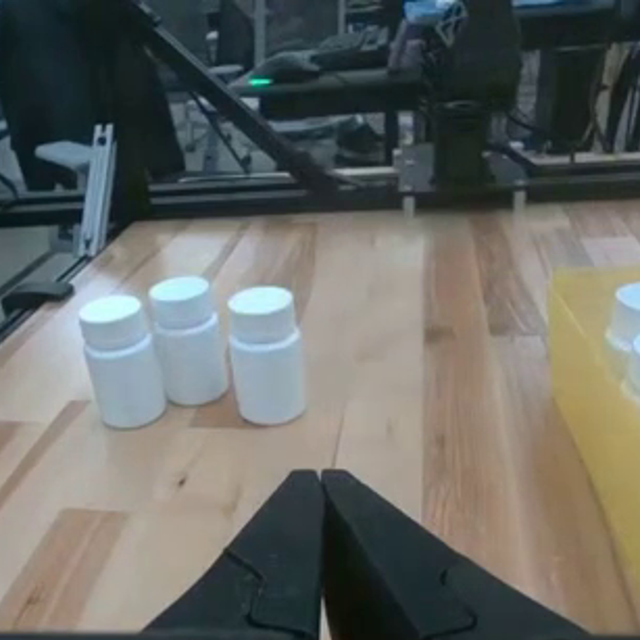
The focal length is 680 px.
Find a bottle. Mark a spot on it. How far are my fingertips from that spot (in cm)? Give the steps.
Where the fingertips would meet: at (324, 494), depth ≈ 10.9 cm
Bottle: at (115, 332), depth ≈ 36.9 cm
Forward = object depth − fingertip depth = 36.9 − 10.9 = 26.0 cm
Right of the fingertips ≈ -8.9 cm
Down from the fingertips ≈ -4.4 cm
Total distance = √(forward² + right² + down²) = √(26.0² + (-8.9)² + (-4.4)²) = 27.8 cm
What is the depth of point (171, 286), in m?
0.396
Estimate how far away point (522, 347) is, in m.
0.434
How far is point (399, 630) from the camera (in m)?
0.065
